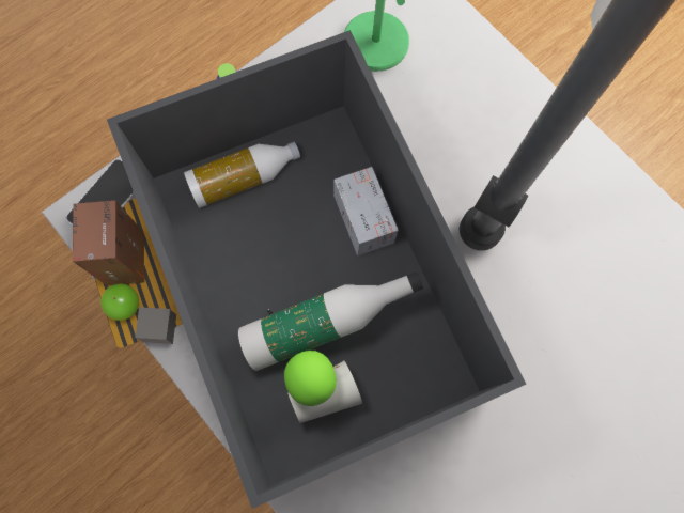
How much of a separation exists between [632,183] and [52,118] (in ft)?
5.295

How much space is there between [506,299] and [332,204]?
34.9 cm

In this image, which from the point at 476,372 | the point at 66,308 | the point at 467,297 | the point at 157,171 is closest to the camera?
the point at 467,297

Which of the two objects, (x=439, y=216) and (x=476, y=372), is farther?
(x=476, y=372)

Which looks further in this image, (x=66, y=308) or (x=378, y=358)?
(x=66, y=308)

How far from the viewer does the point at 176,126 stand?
3.550 feet

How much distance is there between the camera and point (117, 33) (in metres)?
2.073

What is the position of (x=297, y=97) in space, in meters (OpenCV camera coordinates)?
(-0.077, -0.275, 1.158)

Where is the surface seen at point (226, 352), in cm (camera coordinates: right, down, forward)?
(-19.6, 16.2, 113.0)

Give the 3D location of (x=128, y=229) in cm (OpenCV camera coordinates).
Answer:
(-34.7, -4.4, 108.9)

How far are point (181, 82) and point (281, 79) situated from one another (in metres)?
1.054

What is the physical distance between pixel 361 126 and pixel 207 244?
13.48 inches

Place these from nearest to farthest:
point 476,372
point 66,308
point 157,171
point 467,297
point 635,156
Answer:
point 467,297 → point 476,372 → point 157,171 → point 66,308 → point 635,156

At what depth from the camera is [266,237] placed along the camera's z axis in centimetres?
118.6

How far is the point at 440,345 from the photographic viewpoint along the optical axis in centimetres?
114.0

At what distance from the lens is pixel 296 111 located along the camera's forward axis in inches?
47.35

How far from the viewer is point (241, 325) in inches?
44.99

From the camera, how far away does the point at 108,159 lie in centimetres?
195.9

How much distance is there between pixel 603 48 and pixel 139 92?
1.666m

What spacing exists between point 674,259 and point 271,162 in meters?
0.735

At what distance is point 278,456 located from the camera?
1086 millimetres

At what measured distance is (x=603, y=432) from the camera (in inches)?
43.64
